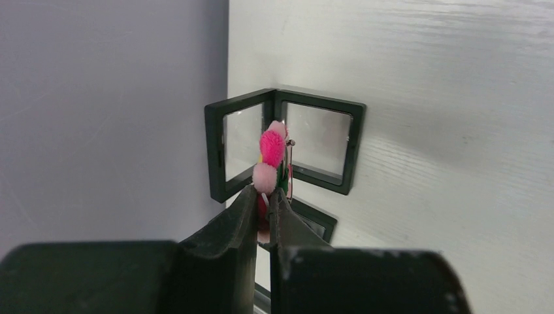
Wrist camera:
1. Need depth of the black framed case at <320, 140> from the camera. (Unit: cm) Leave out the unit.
21.4
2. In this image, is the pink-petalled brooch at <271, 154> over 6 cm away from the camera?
yes
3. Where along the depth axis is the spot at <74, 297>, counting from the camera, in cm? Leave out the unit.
3.0
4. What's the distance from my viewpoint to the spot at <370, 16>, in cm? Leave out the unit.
16.9
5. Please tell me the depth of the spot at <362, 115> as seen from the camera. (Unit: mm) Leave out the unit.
189
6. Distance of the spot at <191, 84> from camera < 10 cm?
no
